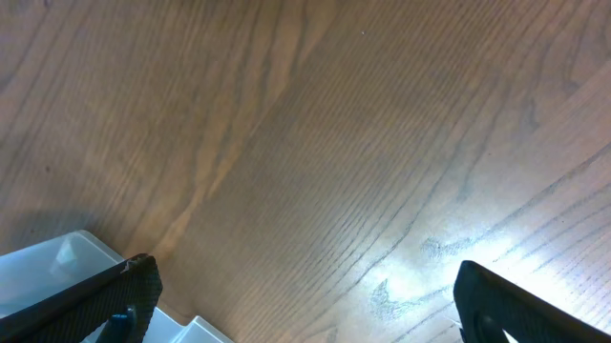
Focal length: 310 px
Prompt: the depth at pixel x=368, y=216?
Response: 28.0 cm

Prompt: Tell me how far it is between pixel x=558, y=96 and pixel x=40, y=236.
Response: 53.9 cm

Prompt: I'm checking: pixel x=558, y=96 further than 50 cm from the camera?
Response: no

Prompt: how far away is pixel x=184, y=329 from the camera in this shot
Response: 34.5 cm

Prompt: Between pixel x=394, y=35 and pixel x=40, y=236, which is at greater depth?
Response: pixel x=40, y=236

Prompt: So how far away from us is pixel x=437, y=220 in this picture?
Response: 26.8 cm

